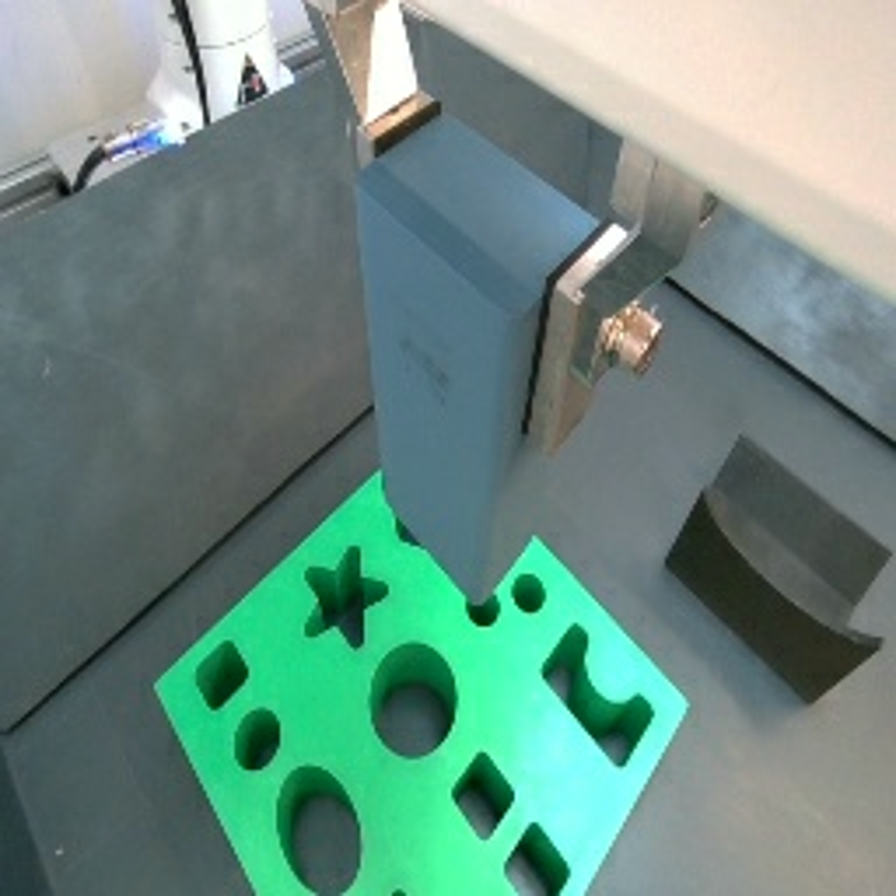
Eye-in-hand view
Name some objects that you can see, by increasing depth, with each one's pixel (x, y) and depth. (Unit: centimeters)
green shape sorter board: [509, 740], 31.7 cm
black curved block: [771, 558], 42.1 cm

